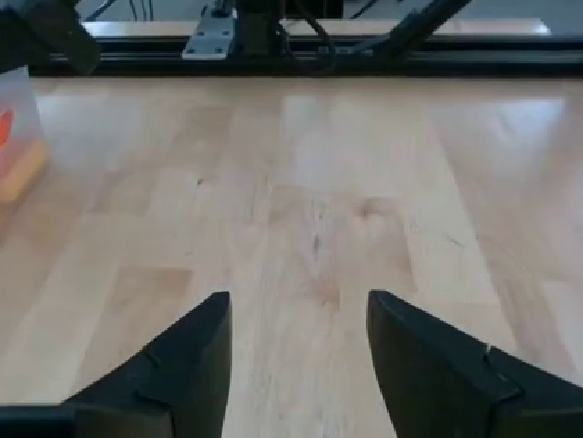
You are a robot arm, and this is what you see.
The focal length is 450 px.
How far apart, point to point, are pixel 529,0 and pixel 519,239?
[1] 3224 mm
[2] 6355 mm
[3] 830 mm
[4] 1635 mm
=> 1
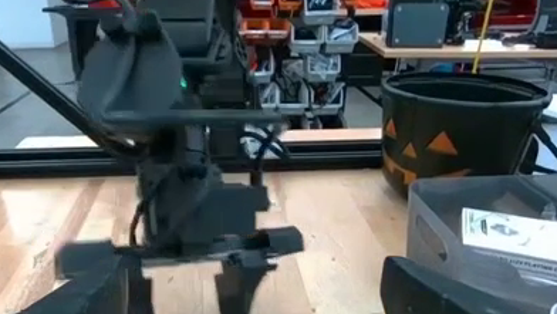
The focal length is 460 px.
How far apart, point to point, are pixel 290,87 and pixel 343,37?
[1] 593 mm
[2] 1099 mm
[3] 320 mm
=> 3
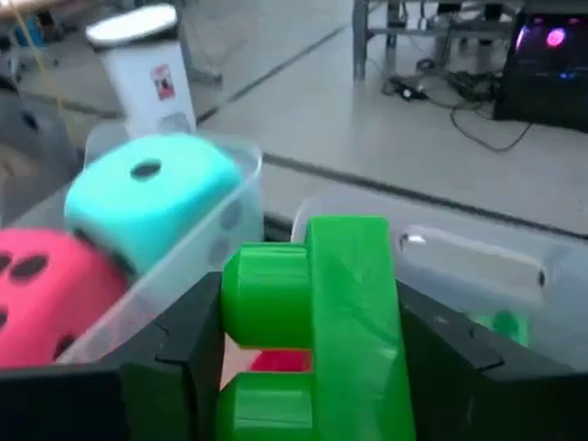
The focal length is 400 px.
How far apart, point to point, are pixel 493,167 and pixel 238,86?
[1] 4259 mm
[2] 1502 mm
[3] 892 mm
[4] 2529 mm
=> 2
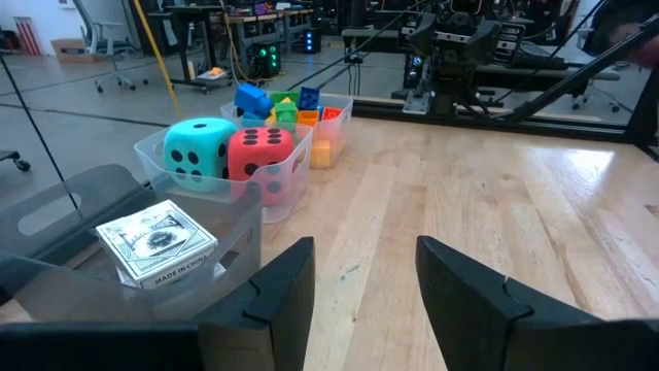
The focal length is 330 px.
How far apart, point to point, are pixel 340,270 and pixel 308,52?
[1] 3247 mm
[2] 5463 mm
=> 2
